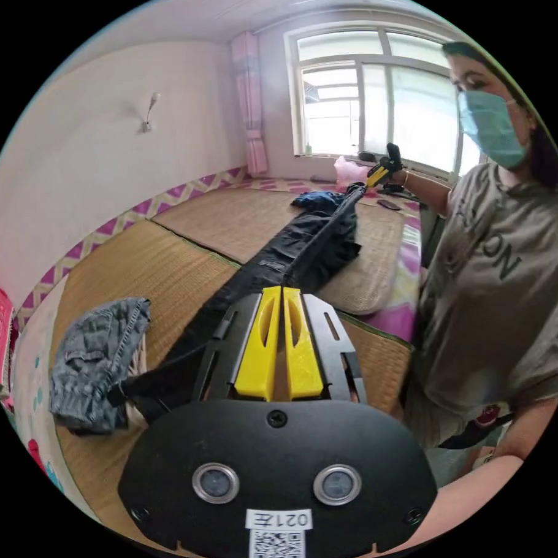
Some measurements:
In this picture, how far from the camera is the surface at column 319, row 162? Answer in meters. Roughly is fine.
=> 1.8
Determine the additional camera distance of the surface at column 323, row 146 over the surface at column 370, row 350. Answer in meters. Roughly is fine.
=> 1.4
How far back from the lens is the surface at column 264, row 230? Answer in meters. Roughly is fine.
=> 0.9
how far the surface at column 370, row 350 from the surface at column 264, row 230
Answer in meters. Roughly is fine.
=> 0.7
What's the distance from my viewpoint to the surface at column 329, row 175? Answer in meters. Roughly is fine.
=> 1.8
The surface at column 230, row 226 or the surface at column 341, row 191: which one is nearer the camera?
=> surface at column 230, row 226
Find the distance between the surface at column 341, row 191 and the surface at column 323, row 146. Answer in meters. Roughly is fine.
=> 1.0
